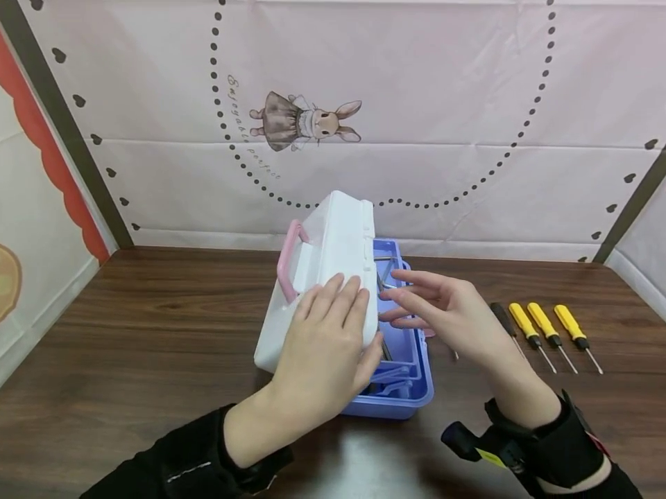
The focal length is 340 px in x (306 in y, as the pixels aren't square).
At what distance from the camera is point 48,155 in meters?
0.500

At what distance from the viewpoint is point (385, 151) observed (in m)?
0.570

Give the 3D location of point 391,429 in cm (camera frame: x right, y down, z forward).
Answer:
(7.2, 25.0, 42.4)

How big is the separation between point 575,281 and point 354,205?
49.2 cm

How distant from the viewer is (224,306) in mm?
569

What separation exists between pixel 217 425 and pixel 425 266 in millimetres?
525

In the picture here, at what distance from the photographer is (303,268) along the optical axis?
402 millimetres

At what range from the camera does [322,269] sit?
339 mm

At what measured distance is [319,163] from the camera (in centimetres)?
57.6

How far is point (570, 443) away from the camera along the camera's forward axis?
0.847 feet

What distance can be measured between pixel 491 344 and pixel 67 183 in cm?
65.6

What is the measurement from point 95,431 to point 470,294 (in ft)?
1.536

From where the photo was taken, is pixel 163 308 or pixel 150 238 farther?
pixel 150 238

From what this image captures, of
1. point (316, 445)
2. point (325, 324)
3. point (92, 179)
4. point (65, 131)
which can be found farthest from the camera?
point (92, 179)

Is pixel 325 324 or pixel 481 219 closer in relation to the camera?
pixel 325 324

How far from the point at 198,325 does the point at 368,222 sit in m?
0.326

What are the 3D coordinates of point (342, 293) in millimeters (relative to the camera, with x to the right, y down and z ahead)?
(8, 43, 298)

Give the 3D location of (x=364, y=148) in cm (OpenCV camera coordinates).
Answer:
(5.1, -18.7, 56.3)

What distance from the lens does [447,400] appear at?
0.450 metres

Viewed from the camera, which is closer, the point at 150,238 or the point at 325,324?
the point at 325,324

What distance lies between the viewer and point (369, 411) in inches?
15.60

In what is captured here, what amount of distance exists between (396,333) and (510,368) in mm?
144

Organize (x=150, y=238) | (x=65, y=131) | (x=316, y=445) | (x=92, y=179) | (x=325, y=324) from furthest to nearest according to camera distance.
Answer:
(x=150, y=238), (x=92, y=179), (x=65, y=131), (x=316, y=445), (x=325, y=324)
